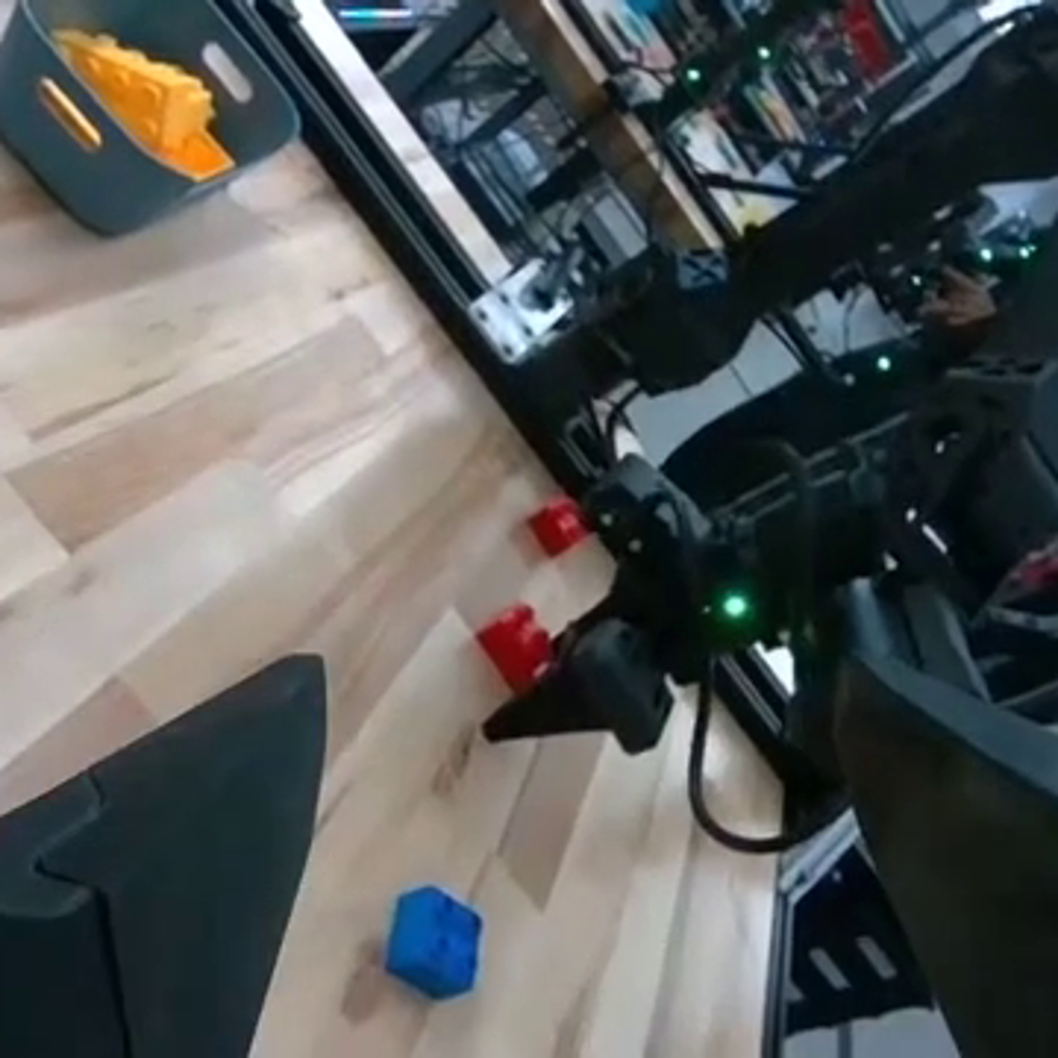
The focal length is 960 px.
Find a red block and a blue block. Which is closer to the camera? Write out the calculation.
Red block: at (515, 645), depth ≈ 53.5 cm
Blue block: at (430, 956), depth ≈ 37.2 cm
Compare the depths: 37.2 < 53.5
Closer to the camera: blue block
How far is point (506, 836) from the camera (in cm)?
47.2
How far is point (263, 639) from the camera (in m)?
0.412
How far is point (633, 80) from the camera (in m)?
1.771
